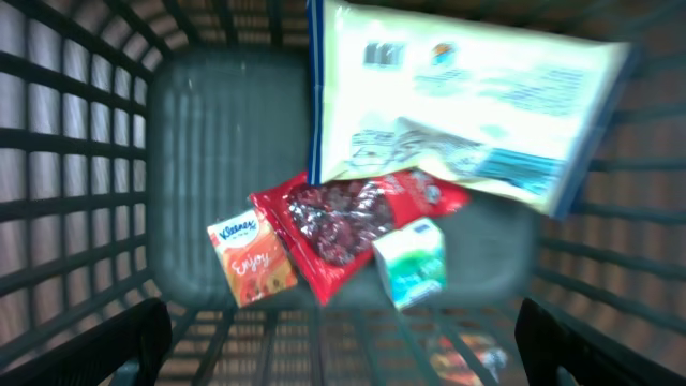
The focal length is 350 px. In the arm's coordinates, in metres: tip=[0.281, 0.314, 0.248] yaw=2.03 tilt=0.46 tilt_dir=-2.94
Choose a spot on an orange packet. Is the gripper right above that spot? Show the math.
Orange packet: at (247, 242)
Going straight down, the gripper lands at: (312, 231)
Offset right in the image ≈ -0.054 m
Offset up in the image ≈ -0.009 m
Image right, in the arm's axes = (cos(yaw), sin(yaw)) = (cos(2.03), sin(2.03)) = (-0.443, 0.896)
Image up, in the arm's axes = (-sin(yaw), cos(yaw)) = (-0.896, -0.443)
Move = offset right × image right + offset up × image up = -0.054 × (-0.443, 0.896) + (-0.009) × (-0.896, -0.443) = (0.032, -0.044) m
Target = tip + move = (0.281, 0.314) + (0.032, -0.044) = (0.313, 0.270) m
Distance to move = √(0.032² + (-0.044)²) = 0.054 m
Lined up (within 0.02 m)? 0.054 ≥ 0.02, so no
